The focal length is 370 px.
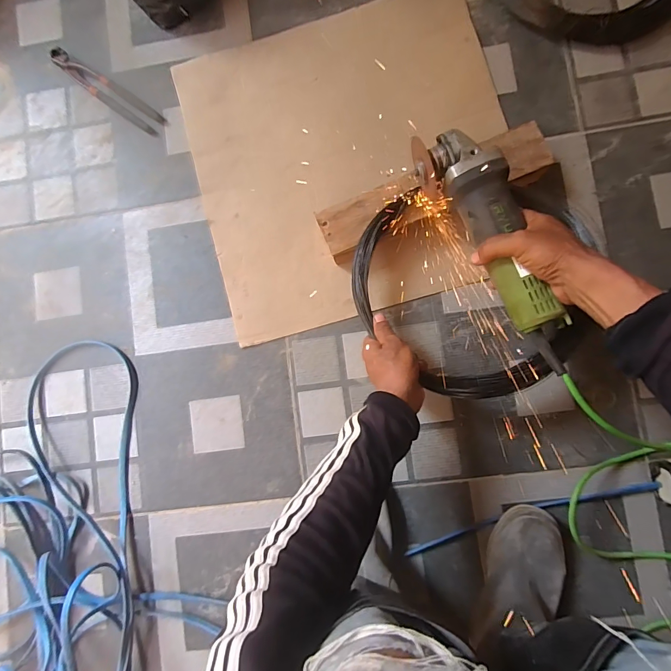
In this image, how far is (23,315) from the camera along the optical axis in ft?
2.14

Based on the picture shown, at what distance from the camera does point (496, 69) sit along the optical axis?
23.95 inches

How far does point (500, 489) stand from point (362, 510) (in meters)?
0.32

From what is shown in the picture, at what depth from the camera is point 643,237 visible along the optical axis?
0.56 meters

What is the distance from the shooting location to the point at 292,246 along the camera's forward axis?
612 millimetres

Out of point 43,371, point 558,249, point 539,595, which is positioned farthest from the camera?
point 43,371

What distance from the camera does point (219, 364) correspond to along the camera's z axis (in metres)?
0.60

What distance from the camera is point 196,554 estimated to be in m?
0.59

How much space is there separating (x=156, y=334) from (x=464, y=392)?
0.49 meters

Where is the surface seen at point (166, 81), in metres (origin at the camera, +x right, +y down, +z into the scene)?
(-0.302, -0.452, 0.658)

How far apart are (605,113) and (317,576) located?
0.76 m

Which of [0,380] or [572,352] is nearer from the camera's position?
[572,352]

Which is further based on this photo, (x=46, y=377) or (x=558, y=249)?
(x=46, y=377)

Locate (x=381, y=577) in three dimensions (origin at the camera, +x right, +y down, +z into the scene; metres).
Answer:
(0.060, 0.310, 0.473)

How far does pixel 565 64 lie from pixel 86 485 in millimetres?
1042

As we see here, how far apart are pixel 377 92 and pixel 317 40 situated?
0.478 ft

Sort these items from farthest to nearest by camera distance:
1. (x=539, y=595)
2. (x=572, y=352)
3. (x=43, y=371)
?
(x=43, y=371)
(x=572, y=352)
(x=539, y=595)

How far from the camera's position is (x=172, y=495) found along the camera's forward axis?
0.60m

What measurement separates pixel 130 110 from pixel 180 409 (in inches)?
21.27

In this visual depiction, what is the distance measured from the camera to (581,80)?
59.0 centimetres

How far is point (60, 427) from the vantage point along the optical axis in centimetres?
62.3

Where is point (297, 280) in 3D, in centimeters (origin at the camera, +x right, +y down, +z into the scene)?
(-6.3, -9.0, 61.1)
